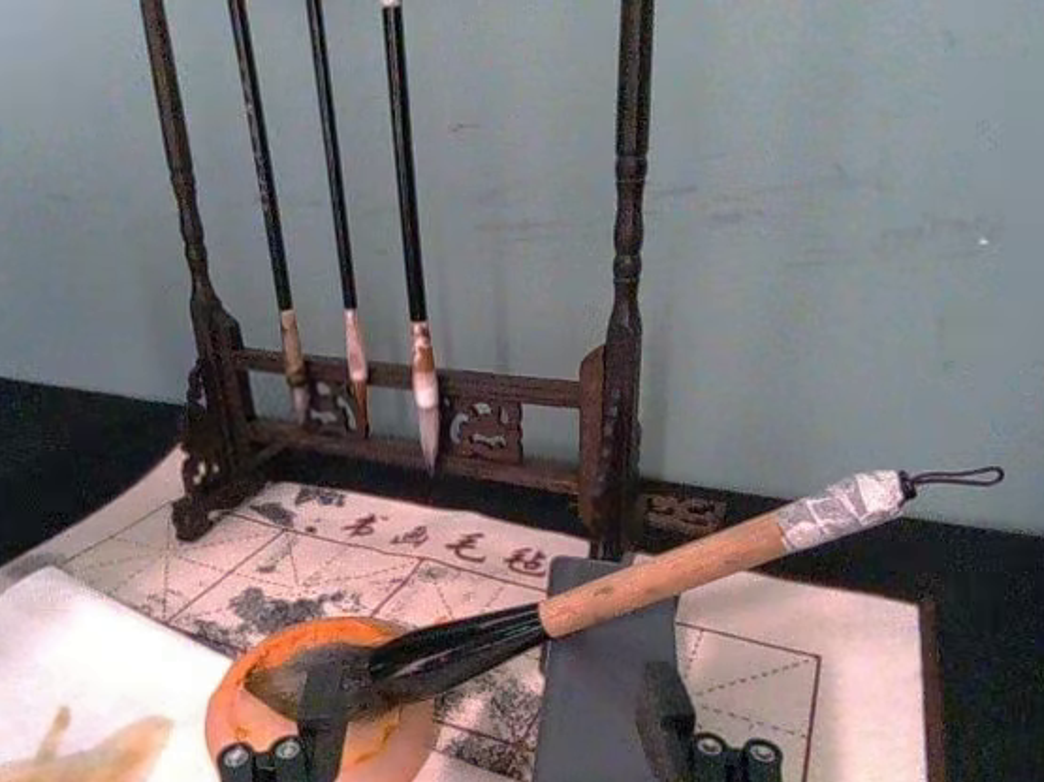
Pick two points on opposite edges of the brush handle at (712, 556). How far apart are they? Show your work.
Real size ≈ 11.4 cm
Opposite edges: (543, 620), (906, 485)
Size in the image = √((906 - 543)² + (620 - 485)²) = 387 px
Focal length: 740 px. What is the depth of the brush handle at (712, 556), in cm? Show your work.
Depth = focal length × real size / size in the image = 740 × 11.4 / 387 = 21.8 cm
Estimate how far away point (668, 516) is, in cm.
44.0
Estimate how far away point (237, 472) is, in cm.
47.7
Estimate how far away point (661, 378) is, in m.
0.47
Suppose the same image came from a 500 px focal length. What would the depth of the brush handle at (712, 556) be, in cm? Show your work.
Depth = focal length × real size / size in the image = 500 × 11.4 / 387 = 14.7 cm
